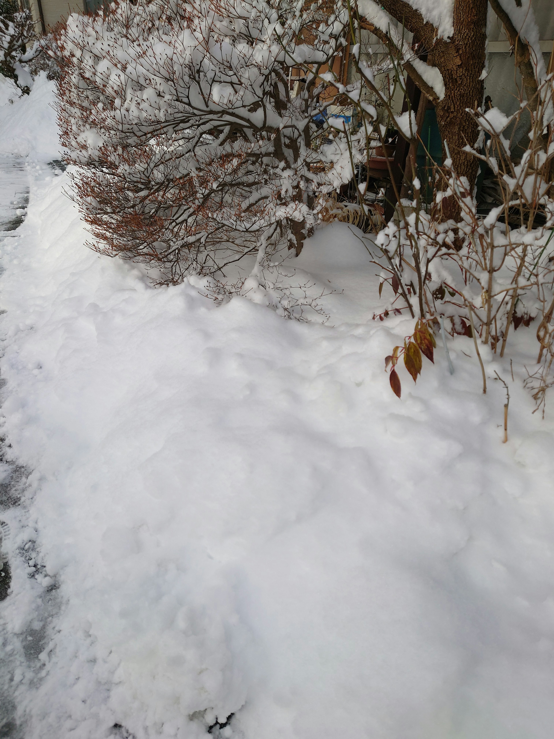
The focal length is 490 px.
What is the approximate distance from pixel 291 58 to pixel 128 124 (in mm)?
1321

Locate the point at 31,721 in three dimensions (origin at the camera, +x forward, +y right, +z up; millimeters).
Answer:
(1773, -892, -1279)

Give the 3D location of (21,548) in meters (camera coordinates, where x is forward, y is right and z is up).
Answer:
(2.37, -1.24, -0.87)

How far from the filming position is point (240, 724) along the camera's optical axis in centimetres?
175

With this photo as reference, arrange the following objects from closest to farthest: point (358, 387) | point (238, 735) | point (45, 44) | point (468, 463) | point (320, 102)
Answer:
point (238, 735) < point (468, 463) < point (358, 387) < point (320, 102) < point (45, 44)

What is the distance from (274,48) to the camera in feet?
10.4

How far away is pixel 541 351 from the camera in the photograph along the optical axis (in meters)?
2.42

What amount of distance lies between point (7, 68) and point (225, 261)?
1644 centimetres

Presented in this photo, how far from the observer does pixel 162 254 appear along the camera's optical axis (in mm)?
3881

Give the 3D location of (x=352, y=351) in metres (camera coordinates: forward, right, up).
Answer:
(2.76, 0.43, 0.10)

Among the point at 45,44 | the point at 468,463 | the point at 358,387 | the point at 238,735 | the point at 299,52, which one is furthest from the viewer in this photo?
the point at 45,44

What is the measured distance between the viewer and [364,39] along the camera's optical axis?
18.0 feet

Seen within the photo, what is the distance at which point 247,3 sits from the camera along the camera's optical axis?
3.17m

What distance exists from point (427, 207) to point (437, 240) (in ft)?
6.57

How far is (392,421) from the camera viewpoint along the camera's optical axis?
90.9 inches

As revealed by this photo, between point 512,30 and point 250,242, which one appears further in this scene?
point 250,242

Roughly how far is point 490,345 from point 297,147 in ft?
7.47

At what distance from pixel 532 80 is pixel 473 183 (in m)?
0.86

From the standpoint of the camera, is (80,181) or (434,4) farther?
(80,181)

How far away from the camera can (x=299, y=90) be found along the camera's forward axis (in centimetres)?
386

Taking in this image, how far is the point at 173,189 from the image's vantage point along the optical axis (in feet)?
12.5

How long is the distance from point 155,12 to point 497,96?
3412mm
